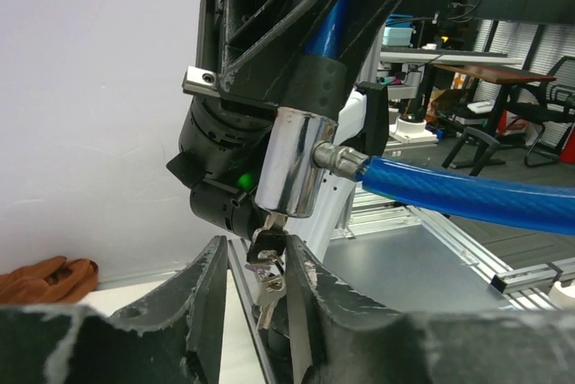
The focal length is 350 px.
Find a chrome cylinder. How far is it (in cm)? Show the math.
Position in the image: (292, 175)
Opposite edges: (280, 212), (308, 112)
Size in pixels = √((308 − 280)² + (212 − 112)²) = 104 px
Actual size ≈ 3.9 cm
Depth = focal length × actual size ÷ size in pixels = 350 × 3.9 ÷ 104 = 13.1 cm
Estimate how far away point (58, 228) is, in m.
0.690
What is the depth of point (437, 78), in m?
4.058
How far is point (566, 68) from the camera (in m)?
3.191
